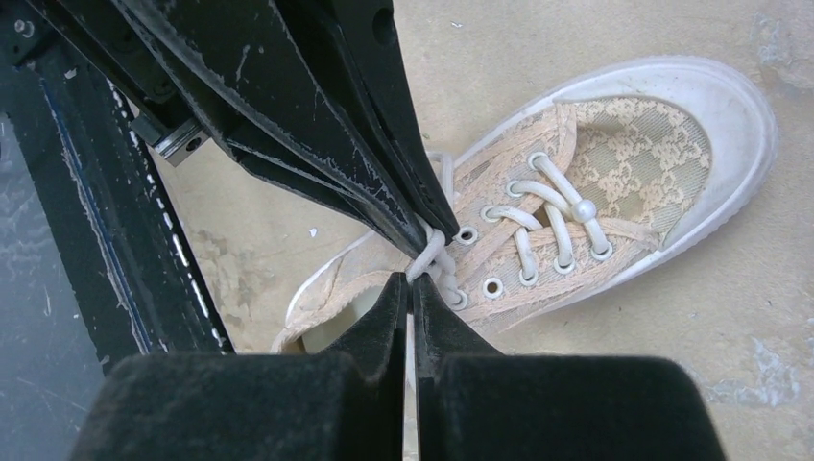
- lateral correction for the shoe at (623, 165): 9.3 centimeters to the right
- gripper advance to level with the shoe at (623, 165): 5.6 centimeters
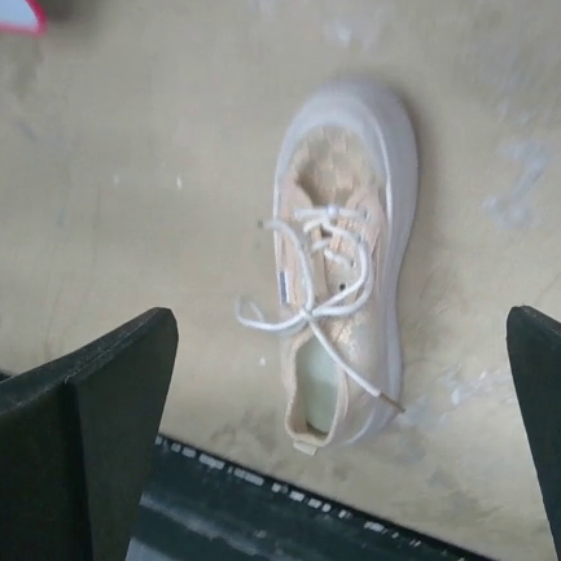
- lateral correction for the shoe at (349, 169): 0.4 centimeters to the right
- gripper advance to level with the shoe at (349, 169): 19.4 centimeters
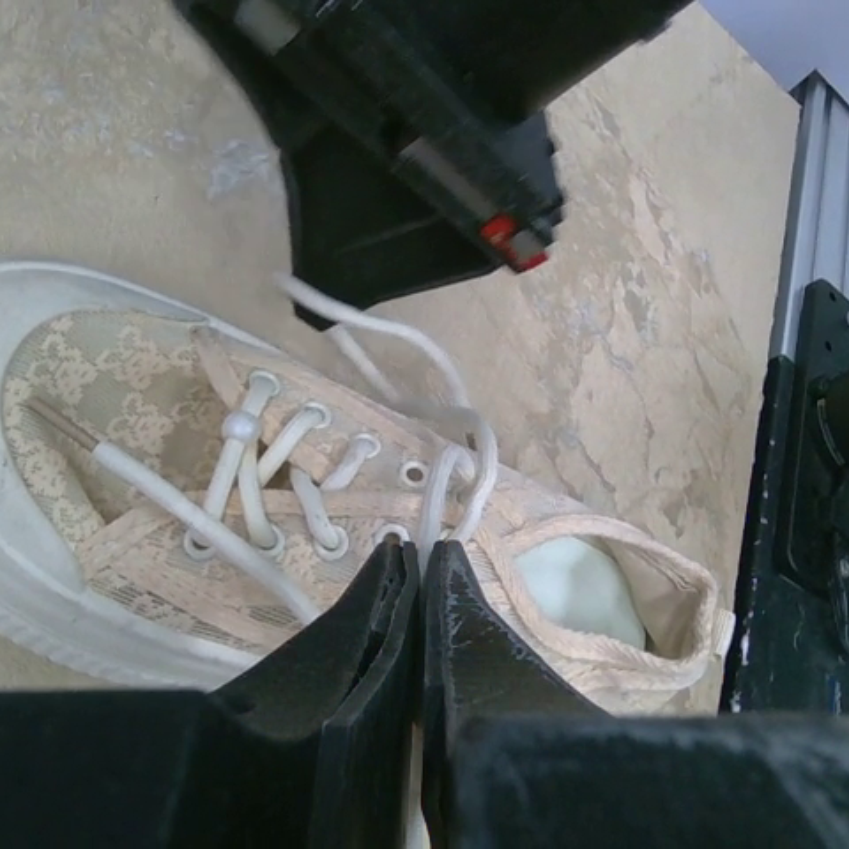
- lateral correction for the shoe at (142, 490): 6.9 centimeters to the left
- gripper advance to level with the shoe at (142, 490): 3.1 centimeters
